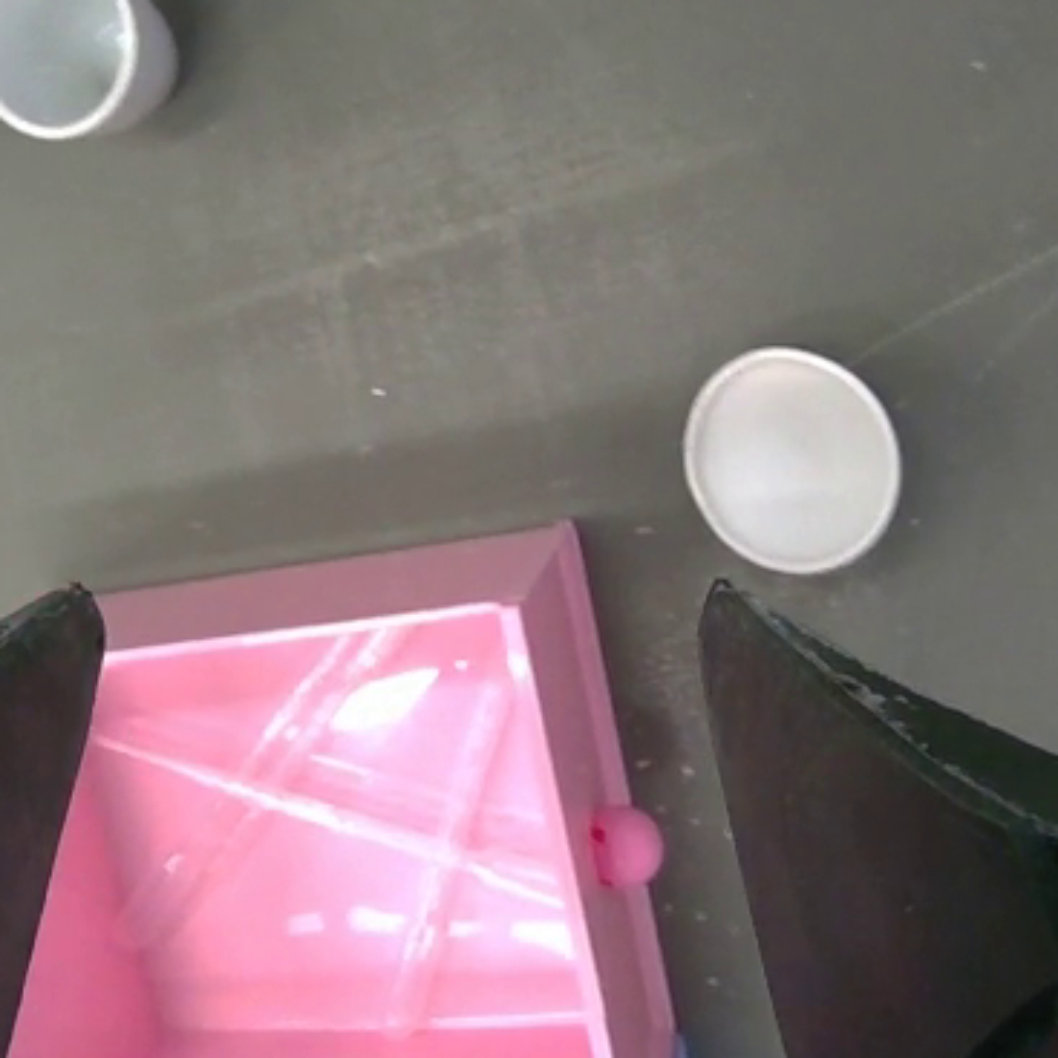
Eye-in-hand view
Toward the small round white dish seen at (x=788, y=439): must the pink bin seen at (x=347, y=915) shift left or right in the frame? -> right
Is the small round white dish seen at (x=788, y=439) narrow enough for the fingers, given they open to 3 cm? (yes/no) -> No.
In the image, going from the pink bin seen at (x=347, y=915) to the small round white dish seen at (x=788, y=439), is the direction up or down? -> up
